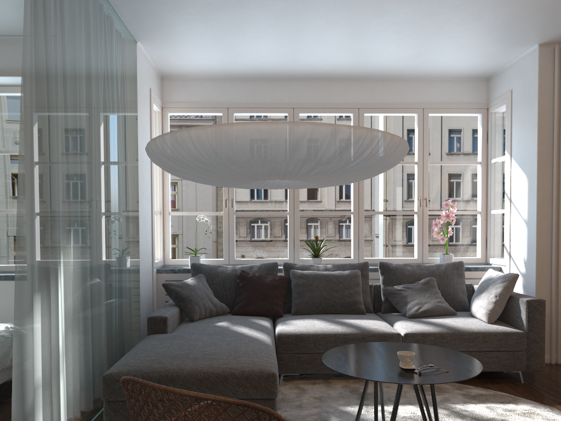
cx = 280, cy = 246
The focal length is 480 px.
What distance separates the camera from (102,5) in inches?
128

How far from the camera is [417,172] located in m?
5.16

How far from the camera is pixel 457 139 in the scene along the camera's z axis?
51793 millimetres

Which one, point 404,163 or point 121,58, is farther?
point 404,163

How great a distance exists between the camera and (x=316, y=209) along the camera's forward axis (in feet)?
195

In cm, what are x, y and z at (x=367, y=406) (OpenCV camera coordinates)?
(58, 106, 323)

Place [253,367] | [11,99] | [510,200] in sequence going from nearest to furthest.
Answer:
[11,99] → [253,367] → [510,200]

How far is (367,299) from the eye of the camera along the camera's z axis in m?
4.47

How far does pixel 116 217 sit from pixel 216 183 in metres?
1.12

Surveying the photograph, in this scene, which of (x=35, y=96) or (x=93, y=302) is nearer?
(x=35, y=96)

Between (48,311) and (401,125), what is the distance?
55284 mm

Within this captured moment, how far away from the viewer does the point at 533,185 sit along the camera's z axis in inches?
169

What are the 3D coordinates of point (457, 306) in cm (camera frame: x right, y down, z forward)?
(163, 55, 446)

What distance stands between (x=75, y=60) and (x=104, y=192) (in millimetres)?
856

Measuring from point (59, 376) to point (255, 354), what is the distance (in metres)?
1.08

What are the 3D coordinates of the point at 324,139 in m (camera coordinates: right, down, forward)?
(0.19, -0.47, 2.12)

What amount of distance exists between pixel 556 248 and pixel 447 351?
6.98ft

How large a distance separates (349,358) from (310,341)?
986 millimetres

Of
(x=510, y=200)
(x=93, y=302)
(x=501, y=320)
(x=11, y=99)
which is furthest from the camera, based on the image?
(x=510, y=200)

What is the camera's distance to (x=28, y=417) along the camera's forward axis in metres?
2.21

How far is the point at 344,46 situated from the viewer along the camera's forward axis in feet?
13.9

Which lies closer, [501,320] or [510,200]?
[501,320]

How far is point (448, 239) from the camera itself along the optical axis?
170 feet
